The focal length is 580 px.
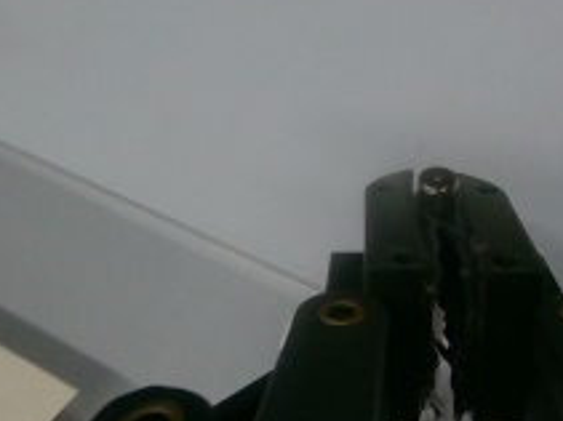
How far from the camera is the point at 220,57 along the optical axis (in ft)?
0.752

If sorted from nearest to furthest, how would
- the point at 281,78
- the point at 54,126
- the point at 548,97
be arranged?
the point at 548,97 < the point at 281,78 < the point at 54,126

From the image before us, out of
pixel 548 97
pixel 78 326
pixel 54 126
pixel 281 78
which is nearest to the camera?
pixel 548 97

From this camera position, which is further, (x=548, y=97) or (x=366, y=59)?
(x=366, y=59)

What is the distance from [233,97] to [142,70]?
50 millimetres

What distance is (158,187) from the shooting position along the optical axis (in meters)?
0.203

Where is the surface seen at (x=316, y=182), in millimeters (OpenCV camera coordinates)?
(11, -9, 180)

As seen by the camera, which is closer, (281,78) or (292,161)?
(292,161)

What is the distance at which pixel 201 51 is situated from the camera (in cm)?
23.5

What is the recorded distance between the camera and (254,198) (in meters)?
0.185

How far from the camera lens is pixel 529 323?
7.4cm

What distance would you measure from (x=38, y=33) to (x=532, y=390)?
0.277 metres

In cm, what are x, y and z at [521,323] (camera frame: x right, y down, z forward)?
(3.2, 1.5, 7.4)

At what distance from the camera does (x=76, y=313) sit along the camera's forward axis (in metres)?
0.187

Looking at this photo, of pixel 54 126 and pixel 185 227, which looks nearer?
pixel 185 227

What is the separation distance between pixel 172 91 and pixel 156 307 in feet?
0.294

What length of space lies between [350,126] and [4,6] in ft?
0.710

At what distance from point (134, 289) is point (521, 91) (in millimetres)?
132

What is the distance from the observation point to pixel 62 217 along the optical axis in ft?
0.697

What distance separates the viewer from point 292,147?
0.626ft

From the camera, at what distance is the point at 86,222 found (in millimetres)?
207

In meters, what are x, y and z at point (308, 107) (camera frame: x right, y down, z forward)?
(0.010, -0.035, 0.198)

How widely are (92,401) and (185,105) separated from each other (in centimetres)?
10.7
